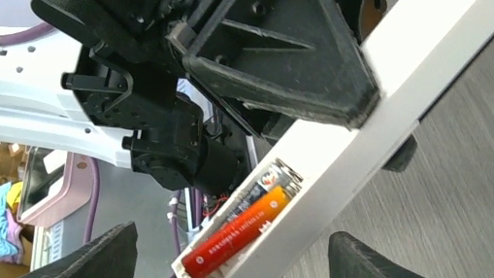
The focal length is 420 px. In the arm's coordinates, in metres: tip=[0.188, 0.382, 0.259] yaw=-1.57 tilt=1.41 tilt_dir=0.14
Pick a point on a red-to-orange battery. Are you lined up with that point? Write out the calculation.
Red-to-orange battery: pixel (241, 230)
Where the gripper would land if lowered vertically: (230, 235)
Error right in the picture ≈ 0.009 m
Error up in the picture ≈ -0.001 m
Picture right, in the arm's axes = (cos(yaw), sin(yaw)) = (cos(-1.57), sin(-1.57)) = (0.001, -1.000)
Picture up, in the arm's axes = (-sin(yaw), cos(yaw)) = (1.000, 0.001)
Move = error right × picture right + error up × picture up = 0.009 × (0.001, -1.000) + (-0.001) × (1.000, 0.001) = (-0.001, -0.009) m
New position = tip + move = (0.188, 0.382) + (-0.001, -0.009) = (0.187, 0.373) m
Length of the move = √((-0.001)² + (-0.009)²) = 0.009 m
Lined up (within 0.02 m)? 0.009 < 0.02, so yes
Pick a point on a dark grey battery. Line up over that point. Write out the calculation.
Dark grey battery: pixel (278, 176)
Where the gripper would land if lowered vertically: (230, 235)
Error right in the picture ≈ 0.019 m
Error up in the picture ≈ 0.019 m
Picture right, in the arm's axes = (cos(yaw), sin(yaw)) = (cos(-1.57), sin(-1.57)) = (0.001, -1.000)
Picture up, in the arm's axes = (-sin(yaw), cos(yaw)) = (1.000, 0.001)
Move = error right × picture right + error up × picture up = 0.019 × (0.001, -1.000) + 0.019 × (1.000, 0.001) = (0.019, -0.019) m
New position = tip + move = (0.188, 0.382) + (0.019, -0.019) = (0.207, 0.363) m
Length of the move = √(0.019² + (-0.019)²) = 0.027 m
Lined up to begin with (within 0.02 m)? 0.027 ≥ 0.02, so no
